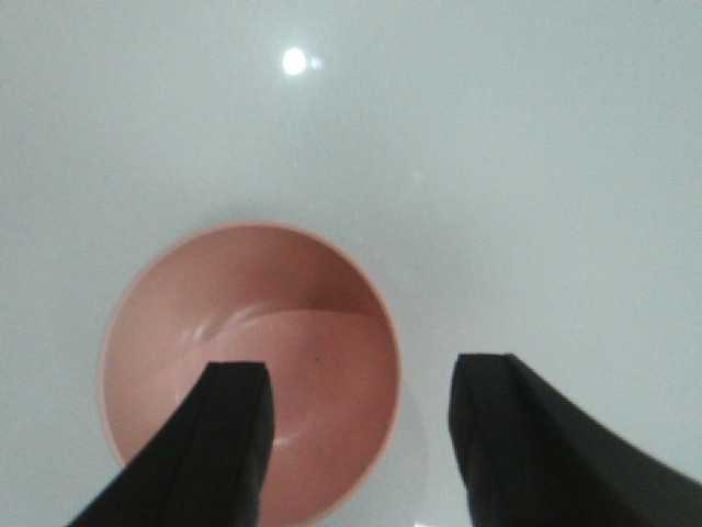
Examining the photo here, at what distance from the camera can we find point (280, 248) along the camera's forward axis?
0.275 m

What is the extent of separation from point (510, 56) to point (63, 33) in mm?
279

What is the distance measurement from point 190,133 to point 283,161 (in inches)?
2.39

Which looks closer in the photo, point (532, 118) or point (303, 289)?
point (303, 289)

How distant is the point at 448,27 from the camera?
32.8 centimetres

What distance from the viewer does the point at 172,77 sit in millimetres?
334

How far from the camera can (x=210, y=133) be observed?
12.76 inches

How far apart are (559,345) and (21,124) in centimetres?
34.3

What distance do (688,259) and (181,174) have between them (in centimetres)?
29.0

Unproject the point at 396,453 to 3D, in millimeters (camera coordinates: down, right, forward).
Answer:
(107, 26, 288)

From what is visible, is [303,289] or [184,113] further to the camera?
[184,113]

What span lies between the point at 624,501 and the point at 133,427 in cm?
22.4

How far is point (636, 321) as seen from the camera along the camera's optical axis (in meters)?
0.293

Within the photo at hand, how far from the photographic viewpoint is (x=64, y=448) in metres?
0.298

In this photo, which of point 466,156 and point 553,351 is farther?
point 466,156

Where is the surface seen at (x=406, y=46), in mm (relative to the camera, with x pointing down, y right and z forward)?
(-124, 36, 328)

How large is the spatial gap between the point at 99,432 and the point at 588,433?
287 millimetres

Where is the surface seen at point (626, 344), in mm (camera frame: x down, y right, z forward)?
(50, 150, 291)

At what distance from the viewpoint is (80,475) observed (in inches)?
11.60

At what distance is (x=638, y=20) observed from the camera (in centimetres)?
32.2

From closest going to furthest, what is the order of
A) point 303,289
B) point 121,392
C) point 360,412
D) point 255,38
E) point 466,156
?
point 121,392 < point 360,412 < point 303,289 < point 466,156 < point 255,38

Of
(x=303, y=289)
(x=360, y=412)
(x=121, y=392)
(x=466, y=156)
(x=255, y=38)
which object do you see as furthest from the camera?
(x=255, y=38)

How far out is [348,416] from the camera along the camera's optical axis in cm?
27.2
